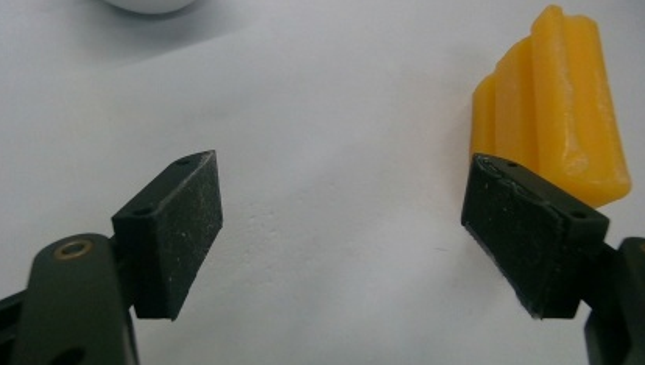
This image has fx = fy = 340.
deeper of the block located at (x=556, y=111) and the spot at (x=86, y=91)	spot at (x=86, y=91)
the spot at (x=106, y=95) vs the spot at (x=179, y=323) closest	spot at (x=179, y=323)
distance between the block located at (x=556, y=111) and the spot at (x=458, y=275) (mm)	89
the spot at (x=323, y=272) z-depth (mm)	164
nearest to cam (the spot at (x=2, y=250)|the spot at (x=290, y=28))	spot at (x=2, y=250)
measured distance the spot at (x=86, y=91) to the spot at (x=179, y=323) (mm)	139
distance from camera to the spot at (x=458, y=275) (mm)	175
